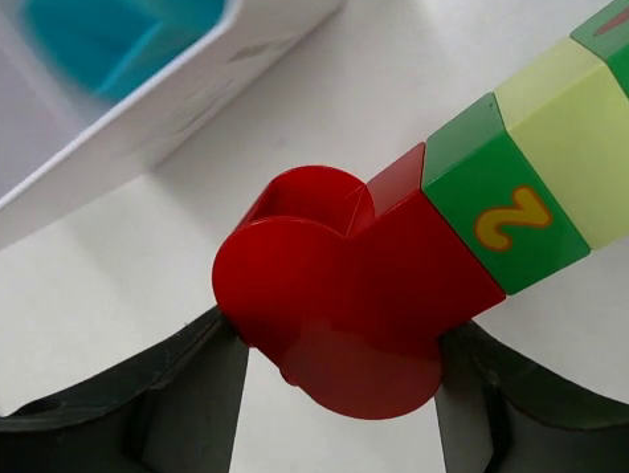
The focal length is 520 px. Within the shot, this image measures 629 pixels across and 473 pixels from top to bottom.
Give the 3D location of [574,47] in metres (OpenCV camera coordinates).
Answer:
(0.049, -0.036, 0.096)

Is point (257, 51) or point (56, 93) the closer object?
point (56, 93)

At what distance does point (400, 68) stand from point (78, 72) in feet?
0.332

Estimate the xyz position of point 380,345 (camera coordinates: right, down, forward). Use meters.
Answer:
(0.016, 0.026, 0.121)

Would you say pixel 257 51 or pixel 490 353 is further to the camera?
pixel 257 51

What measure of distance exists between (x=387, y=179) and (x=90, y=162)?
8.8 cm

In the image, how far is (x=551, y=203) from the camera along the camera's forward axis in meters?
0.094

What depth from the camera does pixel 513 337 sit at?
207 mm

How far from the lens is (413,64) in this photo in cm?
17.7

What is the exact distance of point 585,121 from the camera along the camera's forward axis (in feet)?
0.281

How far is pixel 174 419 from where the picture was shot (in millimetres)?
91

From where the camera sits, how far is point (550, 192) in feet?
0.306

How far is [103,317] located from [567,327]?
0.270 meters

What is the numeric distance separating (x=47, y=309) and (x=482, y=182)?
1.128ft

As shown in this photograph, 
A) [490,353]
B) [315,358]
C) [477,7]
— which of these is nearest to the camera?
[490,353]

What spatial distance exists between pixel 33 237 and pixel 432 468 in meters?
0.269

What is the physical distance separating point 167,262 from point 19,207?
0.451ft

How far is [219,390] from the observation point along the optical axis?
0.119 m

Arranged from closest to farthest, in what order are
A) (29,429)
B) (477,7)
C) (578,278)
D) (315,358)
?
(29,429) < (315,358) < (477,7) < (578,278)

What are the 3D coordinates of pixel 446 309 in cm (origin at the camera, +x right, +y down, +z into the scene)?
(2.9, 1.6, 11.2)

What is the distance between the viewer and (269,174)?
226mm

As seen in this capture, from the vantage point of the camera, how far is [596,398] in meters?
0.074

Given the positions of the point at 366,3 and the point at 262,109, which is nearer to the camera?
the point at 366,3
